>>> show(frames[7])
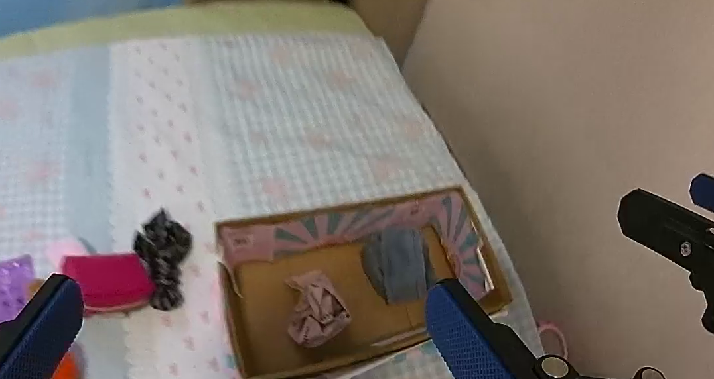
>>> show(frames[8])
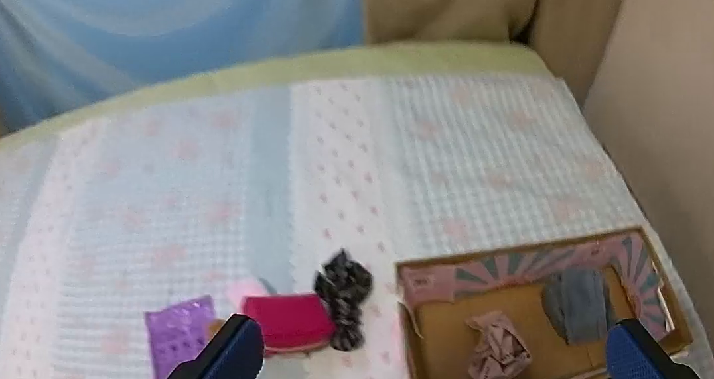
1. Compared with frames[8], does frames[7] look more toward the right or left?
right
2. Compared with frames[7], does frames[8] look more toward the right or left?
left
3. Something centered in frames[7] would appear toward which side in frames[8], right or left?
right
